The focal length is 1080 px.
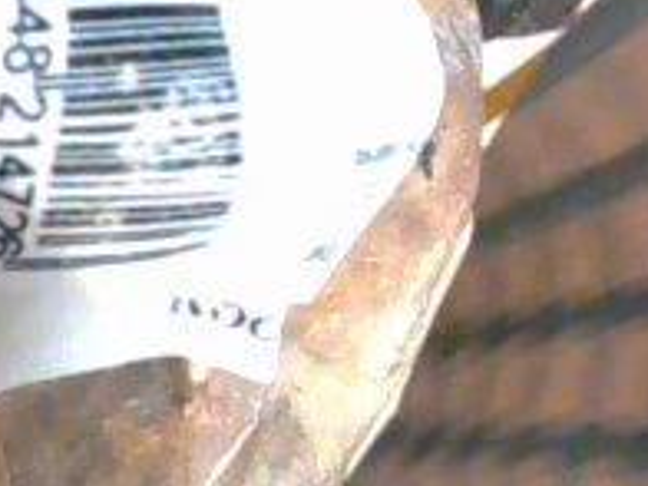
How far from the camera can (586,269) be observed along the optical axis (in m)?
0.278

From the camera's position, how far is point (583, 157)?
0.275 m

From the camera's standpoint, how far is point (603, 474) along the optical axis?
0.253m

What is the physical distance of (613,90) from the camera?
25.9cm

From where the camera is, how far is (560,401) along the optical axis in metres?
0.275

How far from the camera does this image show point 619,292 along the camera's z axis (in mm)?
267
